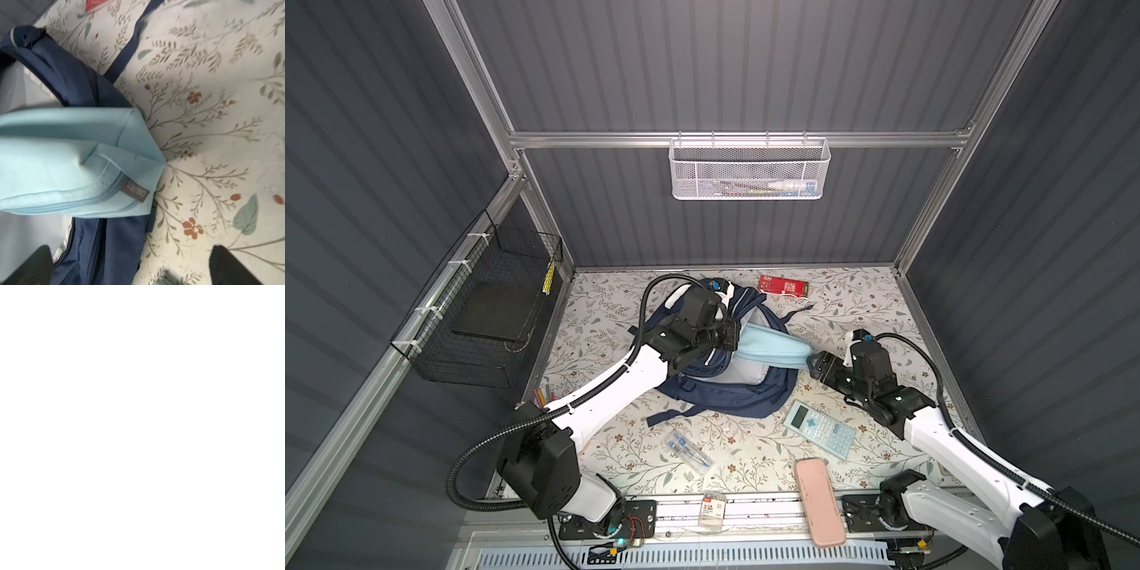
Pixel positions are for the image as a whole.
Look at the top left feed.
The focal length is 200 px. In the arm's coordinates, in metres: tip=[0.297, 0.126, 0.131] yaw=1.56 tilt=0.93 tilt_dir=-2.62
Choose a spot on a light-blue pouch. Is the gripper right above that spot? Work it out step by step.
Light-blue pouch: pixel (56, 167)
Going straight down, the gripper lands at: (199, 231)
Gap right in the image ≈ -0.060 m
Gap up in the image ≈ 0.045 m
Image right, in the arm's axes = (cos(yaw), sin(yaw)) = (cos(1.56), sin(1.56)) = (0.011, 1.000)
Image up, in the arm's axes = (-sin(yaw), cos(yaw)) = (-1.000, 0.011)
Move = gap right × image right + gap up × image up = -0.060 × (0.011, 1.000) + 0.045 × (-1.000, 0.011) = (-0.046, -0.060) m
New position = tip + move = (0.297, 0.126) + (-0.046, -0.060) = (0.251, 0.066) m
Length of the move = √((-0.046)² + (-0.060)²) = 0.076 m
Lined up (within 0.02 m)? 0.076 ≥ 0.02, so no
